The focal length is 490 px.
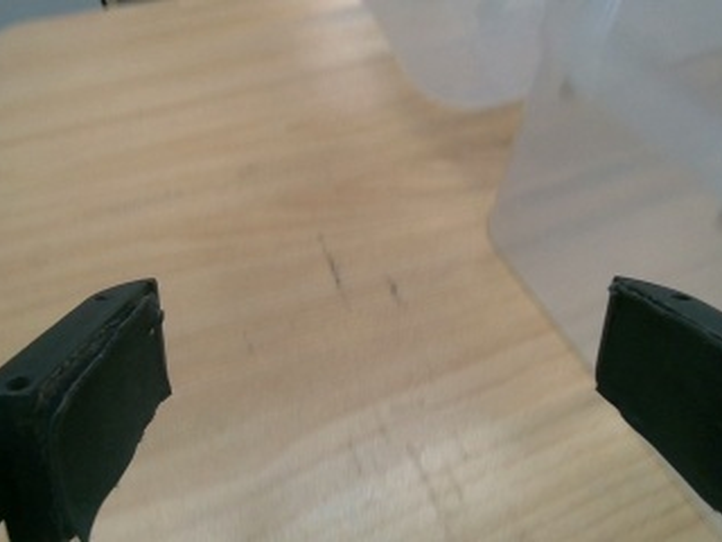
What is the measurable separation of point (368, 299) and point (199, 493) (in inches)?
3.75

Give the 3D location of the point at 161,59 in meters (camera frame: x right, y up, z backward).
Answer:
(-0.127, 0.135, -0.303)

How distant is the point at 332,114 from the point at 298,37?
87 millimetres

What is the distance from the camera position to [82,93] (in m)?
0.280

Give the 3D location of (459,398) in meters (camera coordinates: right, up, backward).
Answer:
(0.035, -0.046, -0.180)

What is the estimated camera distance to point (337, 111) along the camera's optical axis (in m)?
0.277

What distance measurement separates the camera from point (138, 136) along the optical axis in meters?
0.258

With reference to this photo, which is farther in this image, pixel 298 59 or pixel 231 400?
pixel 298 59

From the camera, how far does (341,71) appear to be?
11.85 inches

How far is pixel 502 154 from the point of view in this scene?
262mm

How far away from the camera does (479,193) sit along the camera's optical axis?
0.244m

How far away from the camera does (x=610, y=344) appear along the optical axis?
0.092 metres

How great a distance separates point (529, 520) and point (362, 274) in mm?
108

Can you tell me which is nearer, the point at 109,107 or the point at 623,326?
the point at 623,326

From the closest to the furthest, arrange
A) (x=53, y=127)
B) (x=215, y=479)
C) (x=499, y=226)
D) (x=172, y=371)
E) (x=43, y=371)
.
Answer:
1. (x=43, y=371)
2. (x=215, y=479)
3. (x=172, y=371)
4. (x=499, y=226)
5. (x=53, y=127)

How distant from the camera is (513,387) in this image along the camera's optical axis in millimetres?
184

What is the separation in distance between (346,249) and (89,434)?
160mm
